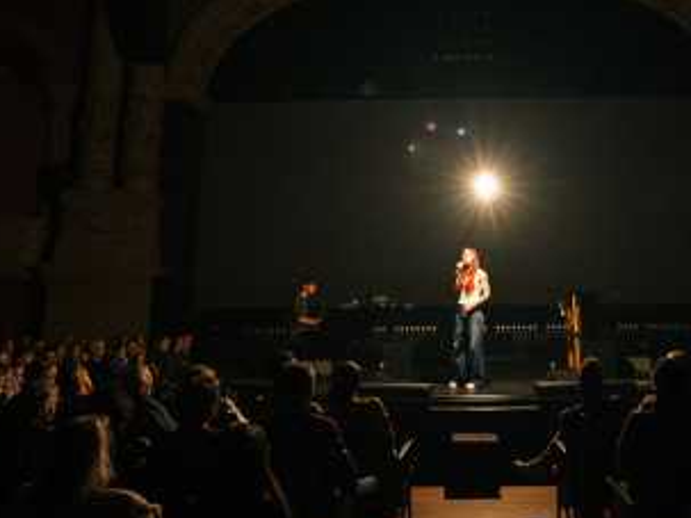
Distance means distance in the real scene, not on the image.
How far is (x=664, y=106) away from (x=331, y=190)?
6.11m

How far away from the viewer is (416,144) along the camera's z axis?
14573 millimetres

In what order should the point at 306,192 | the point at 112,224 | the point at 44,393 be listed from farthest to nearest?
the point at 306,192 > the point at 112,224 > the point at 44,393

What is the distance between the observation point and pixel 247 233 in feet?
48.6

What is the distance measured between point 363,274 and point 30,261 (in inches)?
203

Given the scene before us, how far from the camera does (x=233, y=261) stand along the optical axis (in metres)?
14.8

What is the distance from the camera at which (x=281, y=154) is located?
14797 millimetres

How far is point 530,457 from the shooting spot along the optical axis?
806cm

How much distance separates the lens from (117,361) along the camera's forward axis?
10097 millimetres

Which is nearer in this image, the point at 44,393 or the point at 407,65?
the point at 44,393

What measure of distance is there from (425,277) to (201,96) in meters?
4.80

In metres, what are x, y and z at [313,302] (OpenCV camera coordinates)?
(-0.49, 0.69, 14.37)

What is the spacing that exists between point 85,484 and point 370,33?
1231cm

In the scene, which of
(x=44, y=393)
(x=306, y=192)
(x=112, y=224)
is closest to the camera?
(x=44, y=393)

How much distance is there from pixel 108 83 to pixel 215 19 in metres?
1.90

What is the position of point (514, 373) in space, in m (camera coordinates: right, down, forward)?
(2.42, 1.60, 11.62)

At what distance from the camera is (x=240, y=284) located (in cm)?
1473

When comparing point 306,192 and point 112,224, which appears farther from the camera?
point 306,192

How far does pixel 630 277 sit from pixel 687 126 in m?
2.84

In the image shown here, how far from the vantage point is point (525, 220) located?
1413 centimetres

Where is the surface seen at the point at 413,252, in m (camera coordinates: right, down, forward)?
(1.23, -0.15, 14.42)

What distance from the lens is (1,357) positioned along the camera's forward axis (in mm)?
8245
